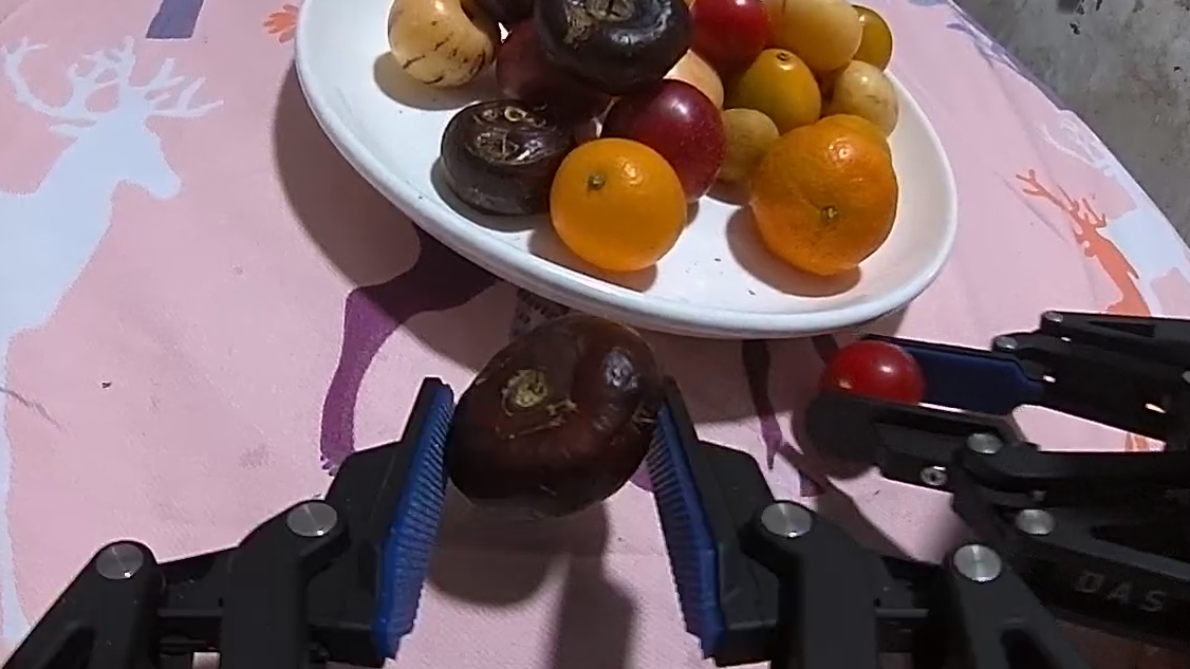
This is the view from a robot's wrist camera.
Is it the dark wrinkled fruit at (x=553, y=426) or the white plate at (x=717, y=282) that's farther from the camera? -> the white plate
I'm curious how wide the dark wrinkled fruit at (x=553, y=426) is. -> ~1.3 inches
how far between the dark wrinkled fruit at (x=553, y=426) and the white plate at (x=717, y=282) -> ~4.1 inches
